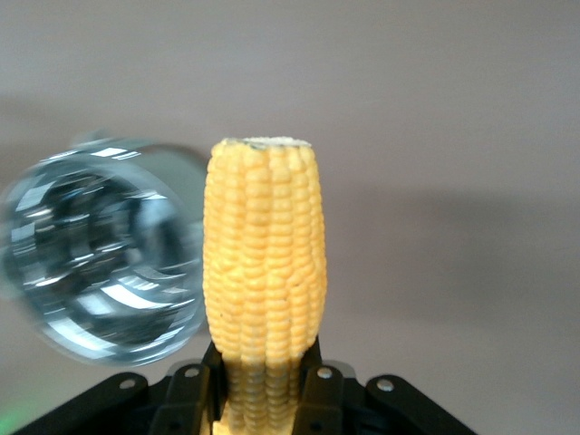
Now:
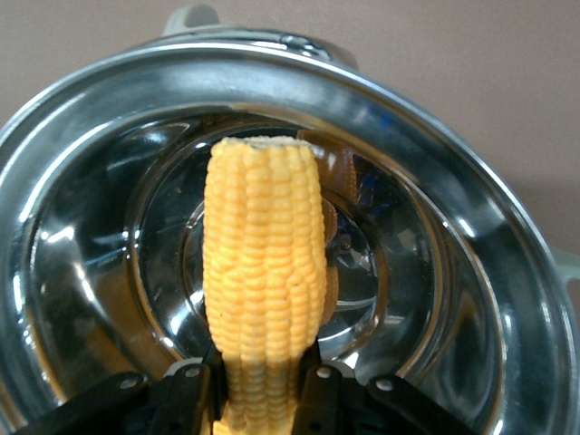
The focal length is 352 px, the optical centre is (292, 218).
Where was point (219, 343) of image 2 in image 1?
moved
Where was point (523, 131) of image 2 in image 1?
hidden
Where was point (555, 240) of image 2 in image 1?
hidden
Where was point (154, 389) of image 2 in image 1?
on the gripper
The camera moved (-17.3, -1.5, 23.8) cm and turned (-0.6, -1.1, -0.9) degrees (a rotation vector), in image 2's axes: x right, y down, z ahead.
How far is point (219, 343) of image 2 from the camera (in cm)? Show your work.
Same point in image 1: it moved, so can't triangulate
Depth by eye ≈ 12.7 cm
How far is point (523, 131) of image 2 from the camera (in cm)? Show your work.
Same point in image 1: hidden, so can't triangulate
Depth by eye ≈ 20.5 cm
